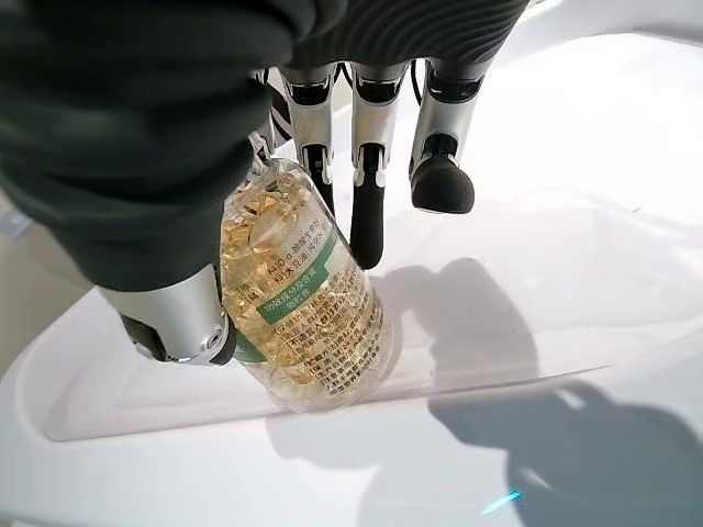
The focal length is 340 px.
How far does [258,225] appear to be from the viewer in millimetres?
92

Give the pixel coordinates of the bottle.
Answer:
(304, 298)

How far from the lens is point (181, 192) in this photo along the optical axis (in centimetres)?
4.7

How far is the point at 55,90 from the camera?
3.6 centimetres

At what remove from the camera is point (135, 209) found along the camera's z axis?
45 mm

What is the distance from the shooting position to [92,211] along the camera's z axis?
0.142 ft

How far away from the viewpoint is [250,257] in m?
0.093
